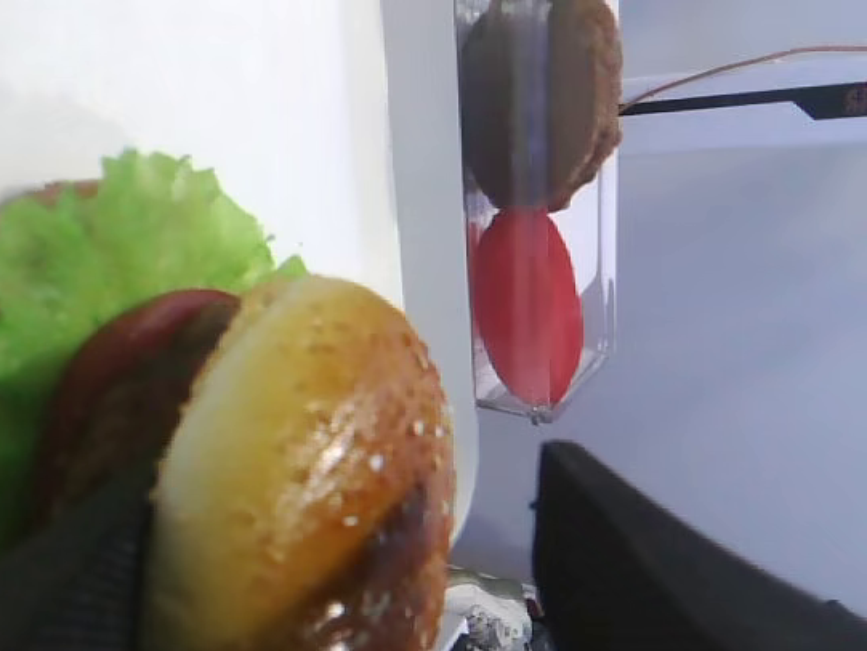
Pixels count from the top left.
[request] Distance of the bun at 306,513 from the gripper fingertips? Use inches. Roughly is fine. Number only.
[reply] 1
